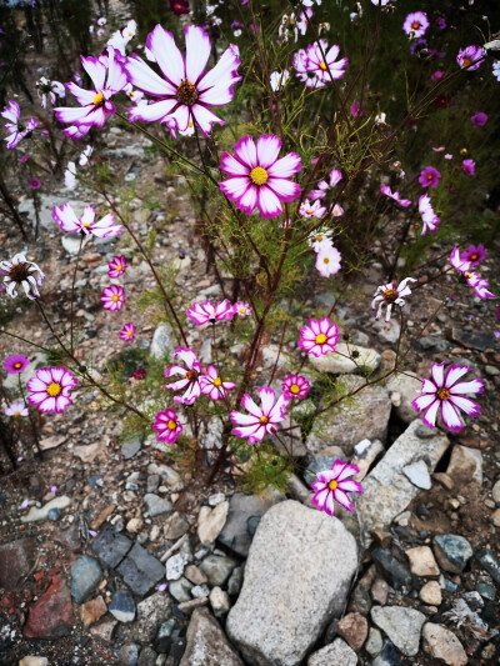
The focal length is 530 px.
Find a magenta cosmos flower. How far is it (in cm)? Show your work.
Location: (183, 80)
Endpoints: (129, 81), (240, 76)
Size in the image = √((240 − 129)² + (81 − 76)²) = 111 px
Actual size ≈ 7.5 cm
Depth = focal length × actual size ÷ size in the image = 530 × 7.5 ÷ 111 = 35.8 cm
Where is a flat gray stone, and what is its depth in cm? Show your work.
Location: (394, 479)
Endpoints: (354, 532), (434, 430)
Size in the image = √((434 − 354)² + (532 − 430)²) = 130 px
Actual size ≈ 15.9 cm
Depth = focal length × actual size ÷ size in the image = 530 × 15.9 ÷ 130 = 64.8 cm
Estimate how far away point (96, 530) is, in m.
0.649
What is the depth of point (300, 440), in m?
0.690
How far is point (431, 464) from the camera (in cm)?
66.6
